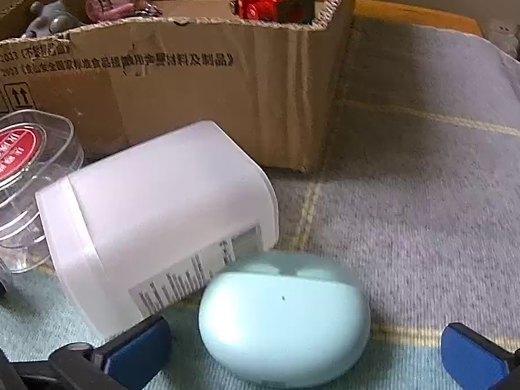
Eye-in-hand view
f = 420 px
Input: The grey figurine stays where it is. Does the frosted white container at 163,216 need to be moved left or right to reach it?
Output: Left.
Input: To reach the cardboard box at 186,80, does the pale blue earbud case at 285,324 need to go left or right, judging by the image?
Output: Left.
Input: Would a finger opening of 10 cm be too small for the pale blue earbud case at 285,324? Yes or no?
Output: No.
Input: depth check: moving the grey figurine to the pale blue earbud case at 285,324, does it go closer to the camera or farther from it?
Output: Closer.
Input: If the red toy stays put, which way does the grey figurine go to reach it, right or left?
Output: Right.
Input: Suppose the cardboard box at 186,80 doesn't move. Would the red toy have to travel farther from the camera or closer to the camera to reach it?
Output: Closer.
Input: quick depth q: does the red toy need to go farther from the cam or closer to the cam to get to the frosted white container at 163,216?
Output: Closer.
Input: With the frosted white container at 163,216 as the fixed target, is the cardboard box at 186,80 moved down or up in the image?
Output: Down.
